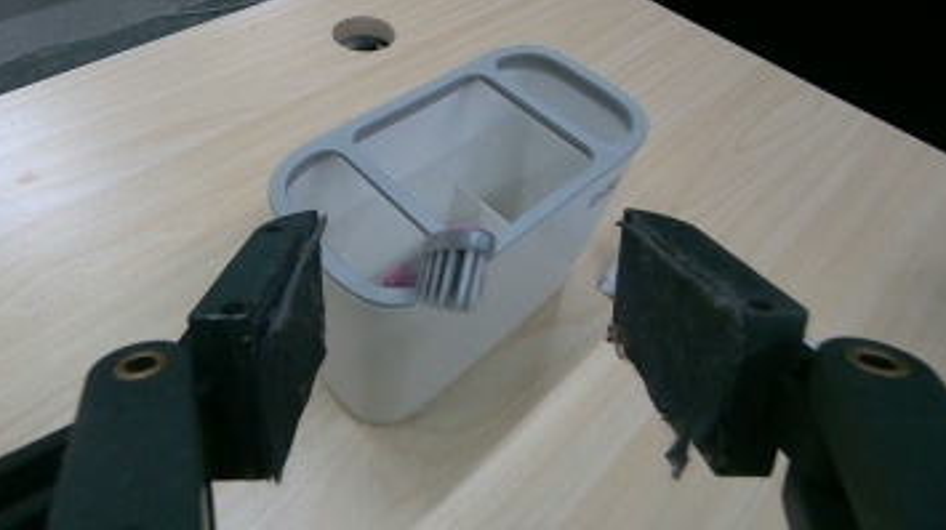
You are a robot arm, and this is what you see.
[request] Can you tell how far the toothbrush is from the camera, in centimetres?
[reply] 16.8 cm
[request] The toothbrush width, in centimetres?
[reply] 2.0 cm
